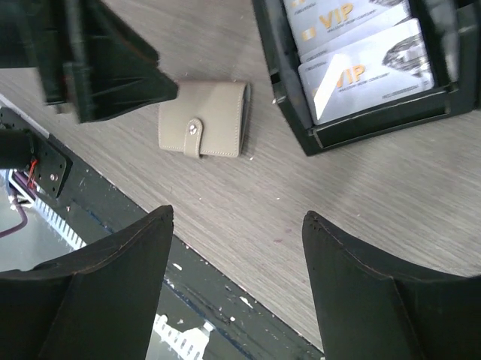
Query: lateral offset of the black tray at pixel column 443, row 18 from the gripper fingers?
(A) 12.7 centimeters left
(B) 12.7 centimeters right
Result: (B) 12.7 centimeters right
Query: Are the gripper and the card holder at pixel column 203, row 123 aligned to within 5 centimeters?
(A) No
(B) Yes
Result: (A) No
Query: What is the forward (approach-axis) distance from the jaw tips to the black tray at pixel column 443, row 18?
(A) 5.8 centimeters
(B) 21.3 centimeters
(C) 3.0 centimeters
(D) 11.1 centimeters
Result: (D) 11.1 centimeters
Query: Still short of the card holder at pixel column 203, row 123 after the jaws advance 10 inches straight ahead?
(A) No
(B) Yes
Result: (A) No
